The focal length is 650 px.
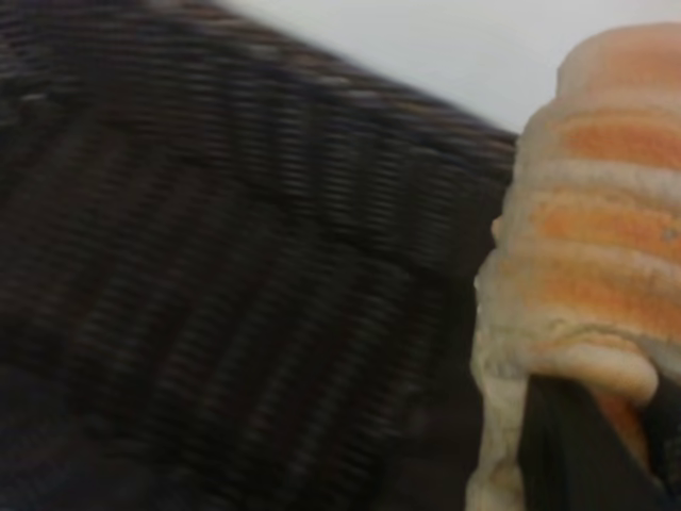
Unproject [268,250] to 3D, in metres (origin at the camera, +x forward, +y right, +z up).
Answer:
(0.349, -0.036, 0.006)

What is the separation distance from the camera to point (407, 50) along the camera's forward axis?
349 mm

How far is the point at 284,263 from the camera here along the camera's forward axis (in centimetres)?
34.6

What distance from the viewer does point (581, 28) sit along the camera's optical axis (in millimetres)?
349

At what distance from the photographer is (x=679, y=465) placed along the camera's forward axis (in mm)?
107

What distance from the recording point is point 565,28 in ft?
1.144

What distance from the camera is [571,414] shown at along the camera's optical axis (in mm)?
98

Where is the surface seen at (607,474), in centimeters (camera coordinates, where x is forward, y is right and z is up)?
(8.9, 3.7, -2.9)

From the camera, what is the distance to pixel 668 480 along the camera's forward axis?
108mm

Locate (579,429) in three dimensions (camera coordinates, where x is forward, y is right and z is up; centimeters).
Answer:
(9.6, 3.6, -2.5)

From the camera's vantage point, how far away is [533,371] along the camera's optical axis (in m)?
0.106

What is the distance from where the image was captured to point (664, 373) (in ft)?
0.342
